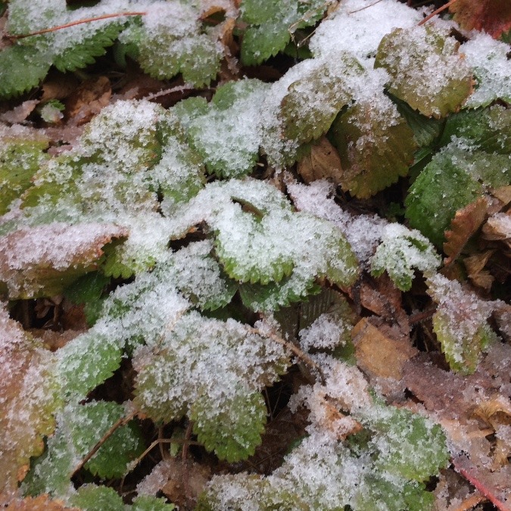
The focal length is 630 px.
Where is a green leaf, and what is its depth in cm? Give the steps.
Position in the image: (209, 381)
Opposite edges: (138, 348), (265, 409)
Apparent size = sqrt((265 - 138)^2 + (409 - 348)^2) = 141 px
True size ≈ 5.6 cm
Depth = focal length * true size / apparent size = 630 * 5.6 / 141 = 25.0 cm
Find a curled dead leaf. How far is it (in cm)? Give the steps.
Position in the image: (464, 228)
Opposite edges: (444, 263), (484, 197)
Apparent size = sqrt((484 - 444)^2 + (263 - 197)^2) = 77 px
True size ≈ 3.3 cm
Depth = focal length * true size / apparent size = 630 * 3.3 / 77 = 27.0 cm
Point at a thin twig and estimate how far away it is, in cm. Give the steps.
Position in the image: (73, 23)
Opposite edges: (5, 37), (146, 13)
Apparent size = sqrt((146 - 5)^2 + (37 - 13)^2) = 143 px
True size ≈ 7.5 cm
Depth = focal length * true size / apparent size = 630 * 7.5 / 143 = 33.0 cm
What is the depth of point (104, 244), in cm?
27.2
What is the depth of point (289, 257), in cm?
26.2
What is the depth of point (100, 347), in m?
0.261
